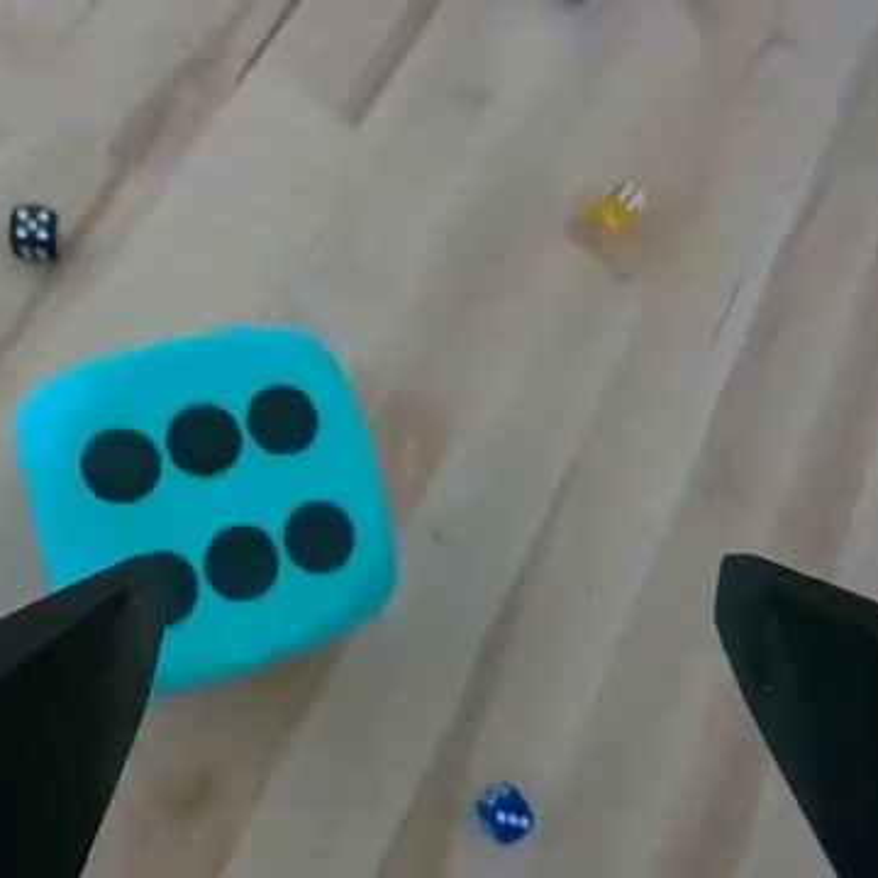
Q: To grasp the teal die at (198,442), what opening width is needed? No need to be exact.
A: 0.08 m
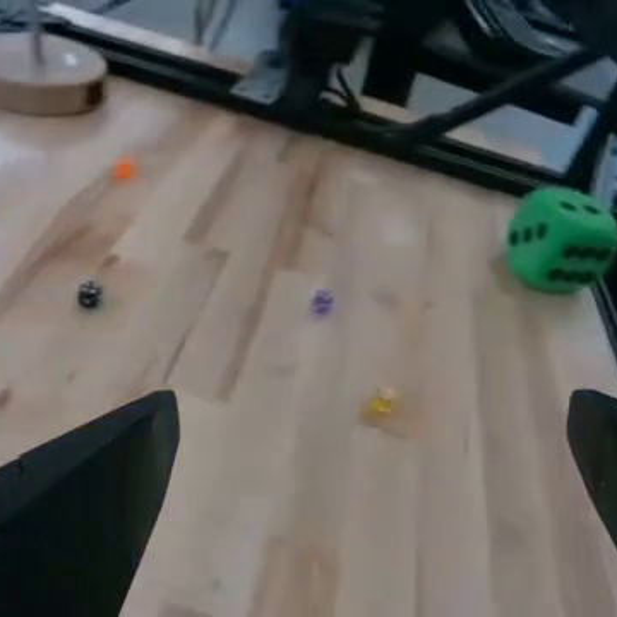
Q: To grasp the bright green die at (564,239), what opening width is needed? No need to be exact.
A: 0.11 m
